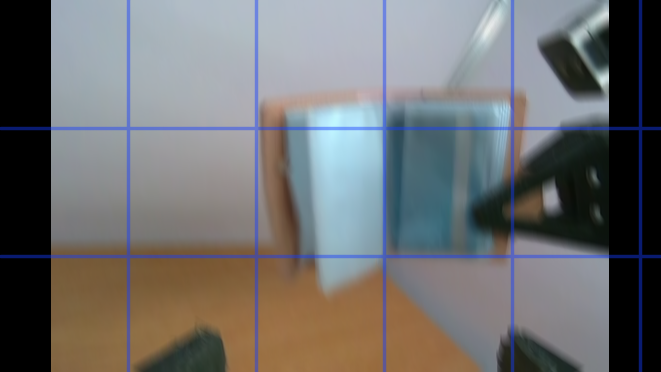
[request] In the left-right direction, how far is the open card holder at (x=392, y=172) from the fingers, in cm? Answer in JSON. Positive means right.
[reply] {"right_cm": 1.7}
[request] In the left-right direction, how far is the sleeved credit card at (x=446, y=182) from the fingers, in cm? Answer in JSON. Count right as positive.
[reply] {"right_cm": 4.8}
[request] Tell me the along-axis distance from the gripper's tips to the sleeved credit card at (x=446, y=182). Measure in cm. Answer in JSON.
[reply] {"result_cm": 14.2}
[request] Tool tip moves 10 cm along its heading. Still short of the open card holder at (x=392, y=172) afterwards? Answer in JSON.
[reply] {"result": true}
